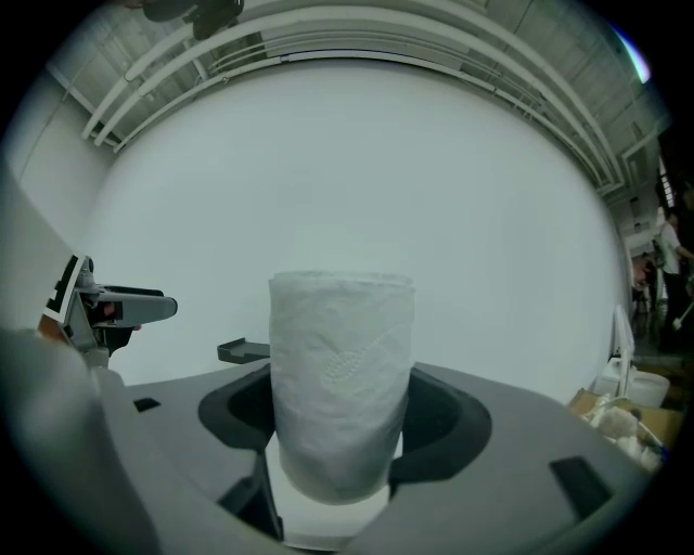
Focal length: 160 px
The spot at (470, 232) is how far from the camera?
35.5 centimeters
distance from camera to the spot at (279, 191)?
36.8 centimeters
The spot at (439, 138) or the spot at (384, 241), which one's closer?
the spot at (384, 241)
